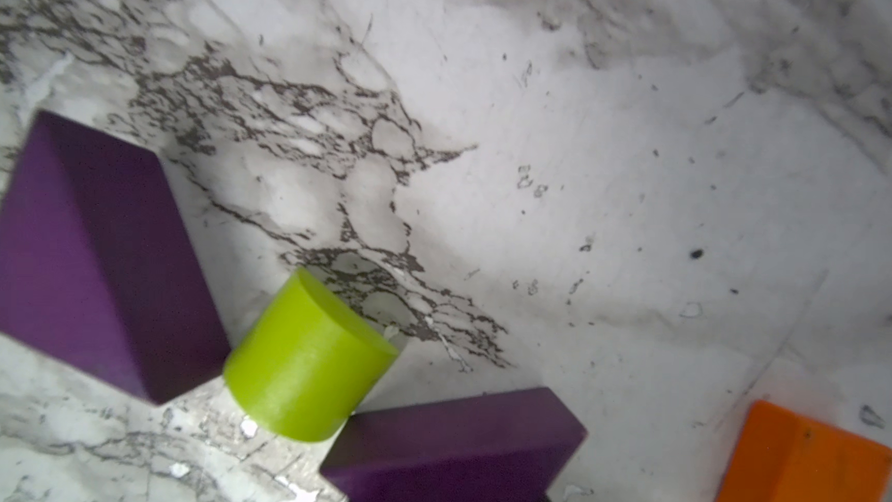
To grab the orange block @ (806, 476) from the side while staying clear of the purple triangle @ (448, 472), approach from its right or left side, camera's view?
right
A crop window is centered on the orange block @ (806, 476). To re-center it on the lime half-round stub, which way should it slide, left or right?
left
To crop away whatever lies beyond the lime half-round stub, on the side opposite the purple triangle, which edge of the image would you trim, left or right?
left
